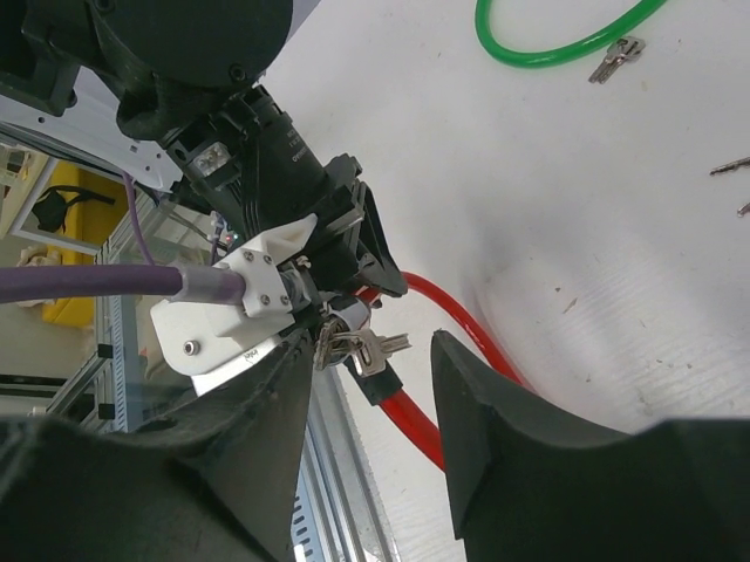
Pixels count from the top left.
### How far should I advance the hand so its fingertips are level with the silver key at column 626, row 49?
Around 29.5 cm forward.

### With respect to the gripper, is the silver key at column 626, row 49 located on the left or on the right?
right

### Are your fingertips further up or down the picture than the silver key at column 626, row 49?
The fingertips are further down in the picture.

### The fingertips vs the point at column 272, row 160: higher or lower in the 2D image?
The fingertips are lower in the 2D image.

